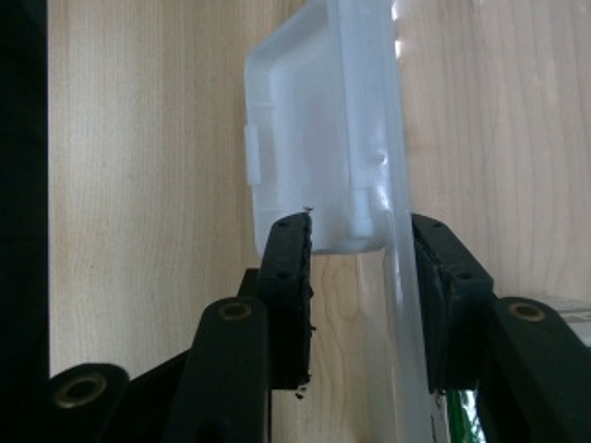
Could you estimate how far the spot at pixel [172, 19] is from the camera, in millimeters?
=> 190
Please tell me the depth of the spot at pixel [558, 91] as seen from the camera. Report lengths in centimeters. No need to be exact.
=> 18
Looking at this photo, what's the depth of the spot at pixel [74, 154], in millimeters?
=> 186
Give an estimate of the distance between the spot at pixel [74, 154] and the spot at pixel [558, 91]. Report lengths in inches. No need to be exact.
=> 9
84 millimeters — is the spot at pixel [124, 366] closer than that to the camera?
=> no
